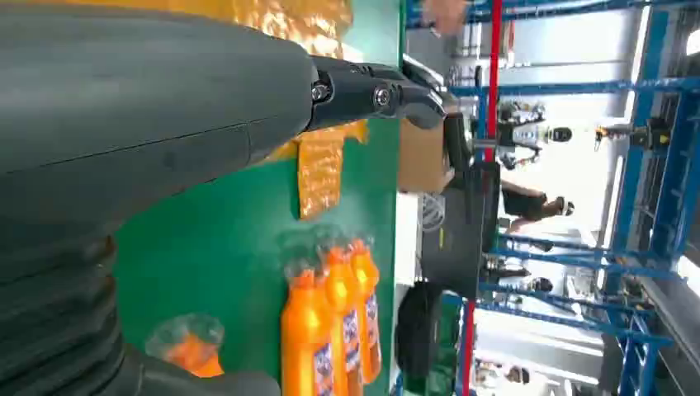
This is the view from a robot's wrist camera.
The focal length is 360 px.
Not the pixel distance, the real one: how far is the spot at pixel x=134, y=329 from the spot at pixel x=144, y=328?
about 1.1 centimeters
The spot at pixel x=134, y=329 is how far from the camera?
about 28.6 centimeters
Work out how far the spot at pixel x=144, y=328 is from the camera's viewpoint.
about 29.6 centimeters
